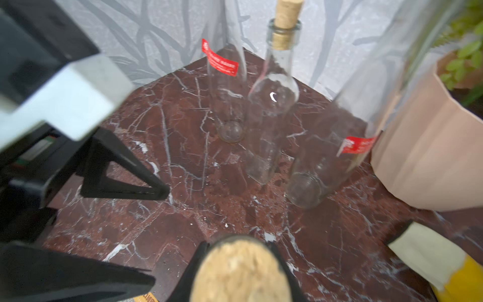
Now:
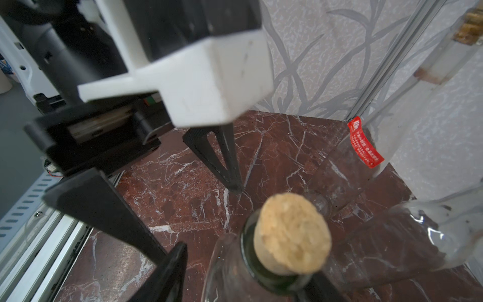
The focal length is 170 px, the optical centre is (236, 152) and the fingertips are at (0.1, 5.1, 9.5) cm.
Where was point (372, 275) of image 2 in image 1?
[274, 146]
